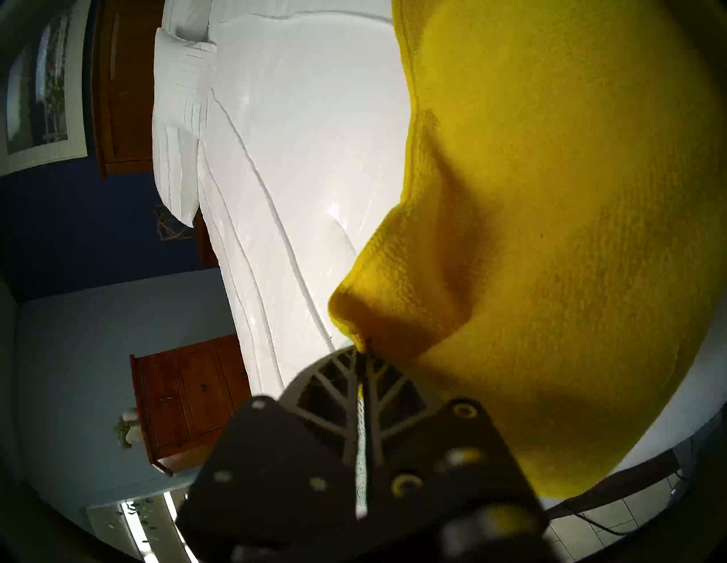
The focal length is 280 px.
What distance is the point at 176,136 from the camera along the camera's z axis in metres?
1.019

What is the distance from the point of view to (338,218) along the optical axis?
0.794ft

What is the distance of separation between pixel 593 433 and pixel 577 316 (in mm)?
45

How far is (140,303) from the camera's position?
214.0 centimetres

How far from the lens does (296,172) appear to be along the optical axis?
0.315 m

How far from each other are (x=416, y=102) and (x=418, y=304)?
93 mm

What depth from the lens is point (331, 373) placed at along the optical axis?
0.331 ft

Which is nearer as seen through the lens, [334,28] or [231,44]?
[334,28]

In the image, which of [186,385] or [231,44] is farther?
[186,385]

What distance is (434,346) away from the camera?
11.8cm

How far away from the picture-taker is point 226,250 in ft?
2.679

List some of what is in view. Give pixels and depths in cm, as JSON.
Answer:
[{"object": "cloth", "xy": [551, 236], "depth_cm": 8.6}]

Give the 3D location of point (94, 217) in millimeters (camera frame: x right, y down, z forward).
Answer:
(-1930, -422, 1690)

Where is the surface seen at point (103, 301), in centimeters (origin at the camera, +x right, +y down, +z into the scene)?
(-218.8, 22.4, 203.3)

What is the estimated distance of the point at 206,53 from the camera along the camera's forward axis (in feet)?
2.443

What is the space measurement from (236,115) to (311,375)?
2.101 feet

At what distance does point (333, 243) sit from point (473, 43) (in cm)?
18.7

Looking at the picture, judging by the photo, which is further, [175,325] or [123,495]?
[175,325]
